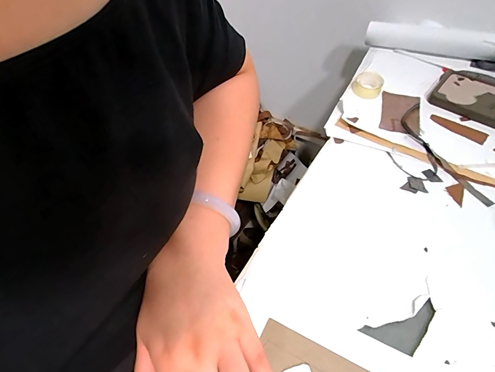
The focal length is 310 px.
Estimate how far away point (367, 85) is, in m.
0.45
